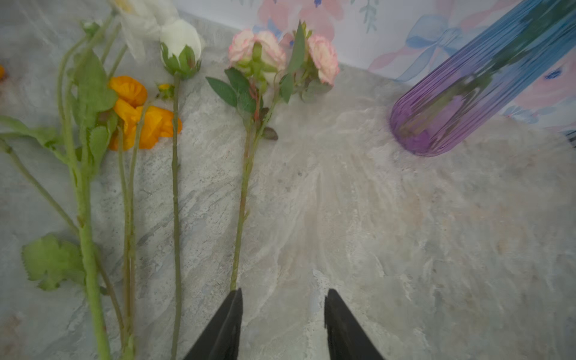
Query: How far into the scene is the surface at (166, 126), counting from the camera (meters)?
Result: About 0.223 meters
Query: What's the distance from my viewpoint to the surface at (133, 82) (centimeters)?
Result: About 21.4 centimeters
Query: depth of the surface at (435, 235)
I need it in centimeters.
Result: About 27.5 centimeters
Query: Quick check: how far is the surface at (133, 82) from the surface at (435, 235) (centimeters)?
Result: About 40.9 centimeters
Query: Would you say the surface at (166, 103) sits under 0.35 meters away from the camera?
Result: Yes
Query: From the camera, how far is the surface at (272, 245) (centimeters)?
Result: About 21.3 centimeters
